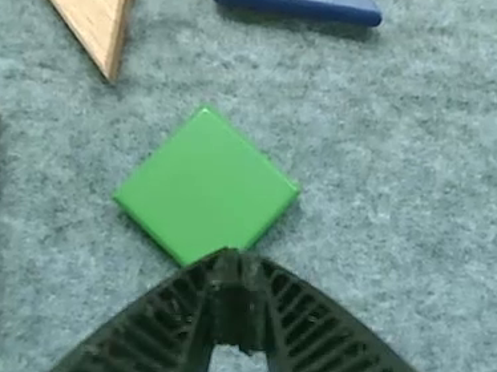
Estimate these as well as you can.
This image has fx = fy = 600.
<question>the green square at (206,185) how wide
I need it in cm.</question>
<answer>3.5cm</answer>
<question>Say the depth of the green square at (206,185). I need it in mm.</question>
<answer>157mm</answer>
